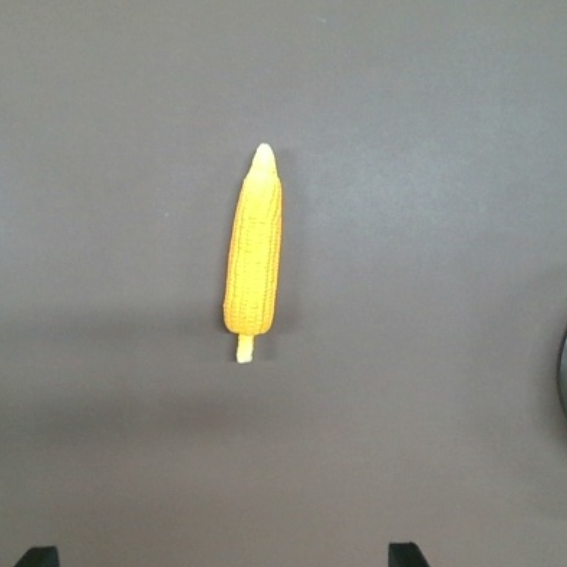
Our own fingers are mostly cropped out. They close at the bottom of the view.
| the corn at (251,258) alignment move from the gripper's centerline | right: 4 millimetres, then up: 101 millimetres |
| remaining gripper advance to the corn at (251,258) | 370 millimetres |
